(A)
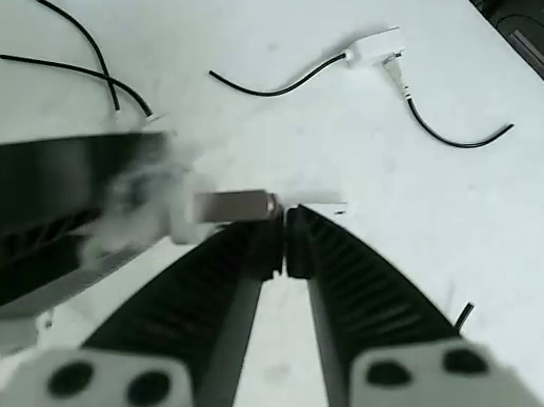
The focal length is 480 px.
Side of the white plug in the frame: right.
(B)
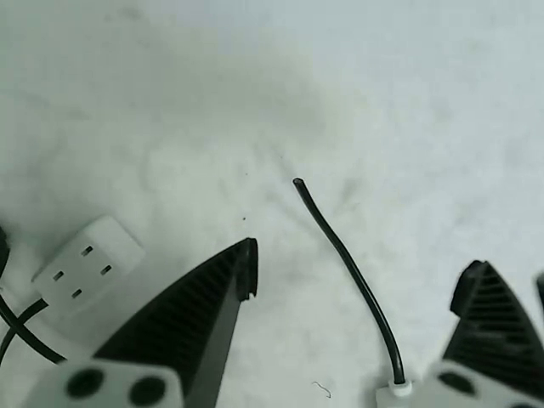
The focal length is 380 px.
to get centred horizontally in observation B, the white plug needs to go right.
